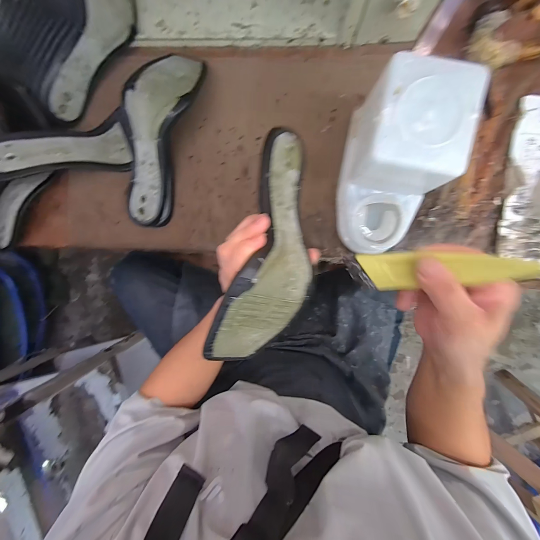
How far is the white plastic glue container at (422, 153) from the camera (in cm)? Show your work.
Edge pixels: (431, 56), (382, 252)
Actual size ≈ 25.0 cm
Apparent size = sqrt((431 - 382)^2 + (252 - 56)^2) = 202 px
Focal length ≈ 240 px
Distance = focal length * actual size / apparent size = 240 * 25.0 / 202 = 29.7 cm
